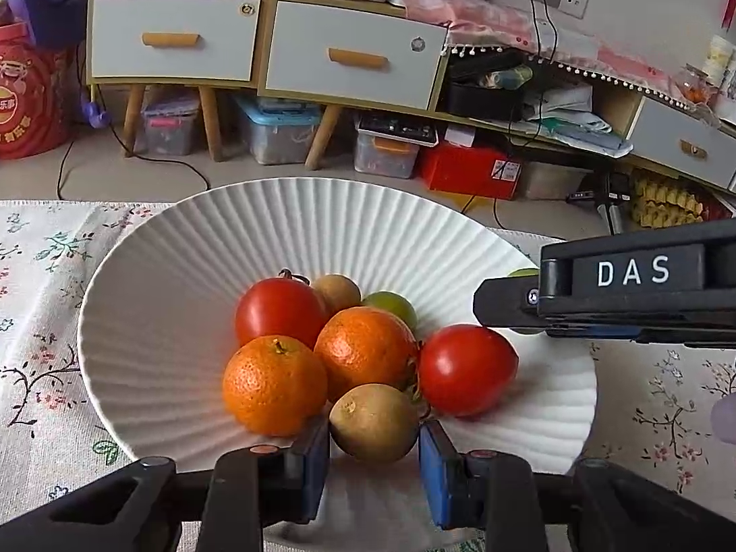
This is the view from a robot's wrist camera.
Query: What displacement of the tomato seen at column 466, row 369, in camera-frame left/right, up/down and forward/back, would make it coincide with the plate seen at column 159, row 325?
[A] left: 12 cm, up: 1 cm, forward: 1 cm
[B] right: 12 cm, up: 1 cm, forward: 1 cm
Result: [A]
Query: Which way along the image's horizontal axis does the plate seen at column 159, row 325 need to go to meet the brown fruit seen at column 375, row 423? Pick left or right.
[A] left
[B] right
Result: [B]
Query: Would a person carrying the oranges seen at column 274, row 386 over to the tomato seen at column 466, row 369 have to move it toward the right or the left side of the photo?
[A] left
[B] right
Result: [B]
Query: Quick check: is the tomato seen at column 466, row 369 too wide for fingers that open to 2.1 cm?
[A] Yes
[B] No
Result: [A]
